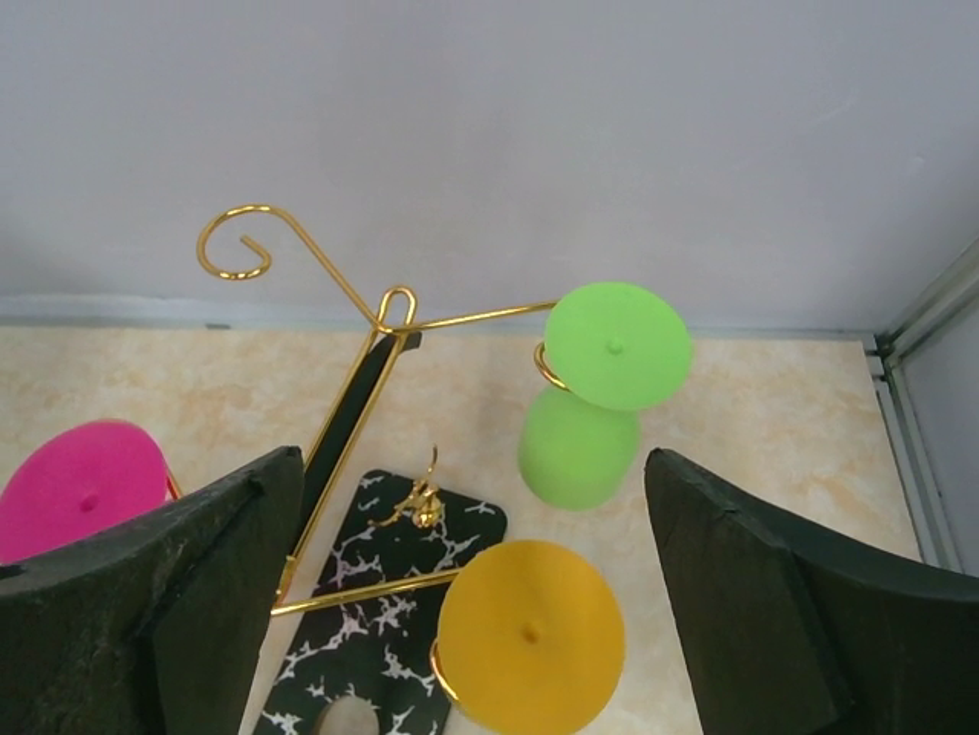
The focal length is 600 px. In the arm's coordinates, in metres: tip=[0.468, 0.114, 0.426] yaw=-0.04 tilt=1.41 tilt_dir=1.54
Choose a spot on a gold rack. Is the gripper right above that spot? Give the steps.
Gold rack: at (378, 325)
Going straight down, the gripper lands at: (489, 565)
Error right in the picture: about -0.059 m
Error up in the picture: about 0.124 m
Picture right, in the arm's axes = (cos(yaw), sin(yaw)) = (cos(-0.04), sin(-0.04)) = (0.999, -0.040)
Picture up, in the arm's axes = (-sin(yaw), cos(yaw)) = (0.040, 0.999)
Move = error right * picture right + error up * picture up = -0.059 * (0.999, -0.040) + 0.124 * (0.040, 0.999) = (-0.054, 0.126) m
New position = tip + move = (0.468, 0.114) + (-0.054, 0.126) = (0.414, 0.240) m
Distance to move = sqrt((-0.054)^2 + 0.126^2) = 0.137 m
Lined up (within 0.02 m)? 0.137 >= 0.02, so no
